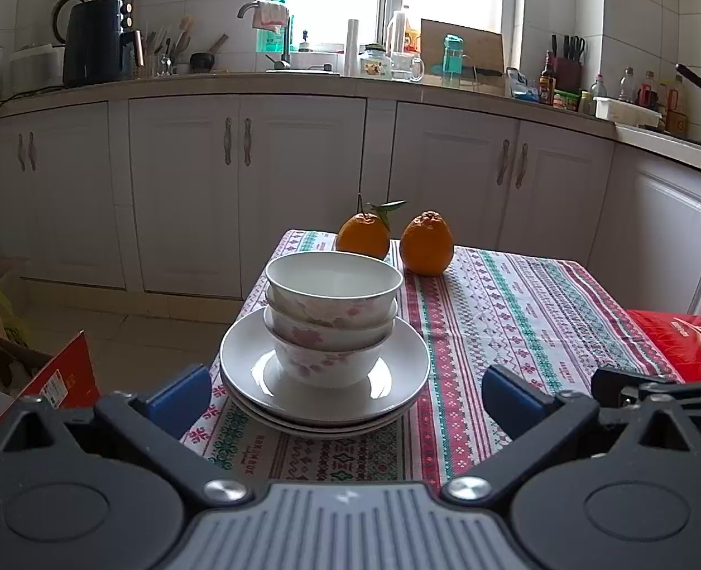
Query: If I'm looking through this camera, how far away is pixel 510,123 in meters?
Result: around 1.131 m
Query: Give an estimate of the distance between pixel 510,123 and pixel 87,327. Use meters.
Result: around 1.612 m
Query: Pixel 349,155 is how far from the camera in meters?
Result: around 1.188 m
Query: How far does pixel 371,145 sit from pixel 308,81 in meters?
Result: around 0.266 m
Query: distance from camera to pixel 308,81 in meters?
Result: around 1.071 m
Query: Tell me the distance from the camera to pixel 47,164. Use meters.
Result: around 1.154 m
Query: How far does pixel 87,327 lie from the point of view of this shot in meters?
Result: around 1.319 m
